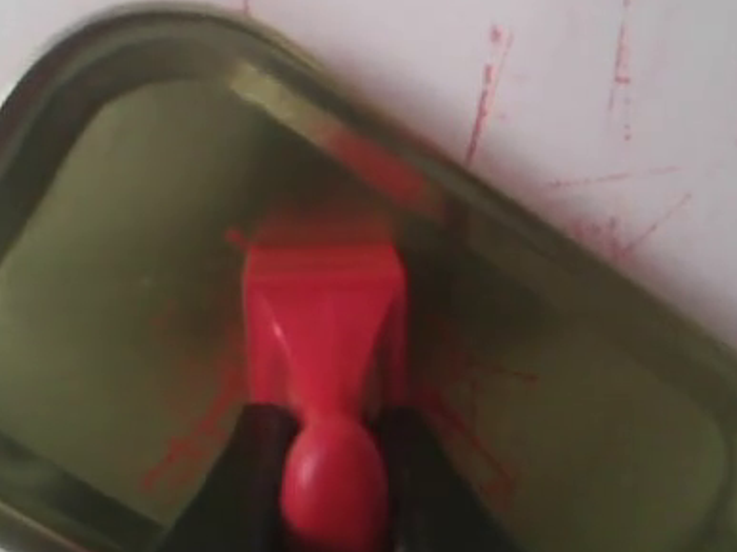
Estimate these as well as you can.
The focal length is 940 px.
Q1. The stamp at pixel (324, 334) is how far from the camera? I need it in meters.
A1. 0.103

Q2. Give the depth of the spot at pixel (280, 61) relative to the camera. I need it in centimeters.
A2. 12.1

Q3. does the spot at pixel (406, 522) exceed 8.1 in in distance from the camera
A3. No.

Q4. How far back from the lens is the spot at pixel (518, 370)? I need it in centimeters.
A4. 13.3

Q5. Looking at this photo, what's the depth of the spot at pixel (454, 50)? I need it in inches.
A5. 4.9

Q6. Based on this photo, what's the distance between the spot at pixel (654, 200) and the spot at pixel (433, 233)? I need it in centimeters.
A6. 3.0

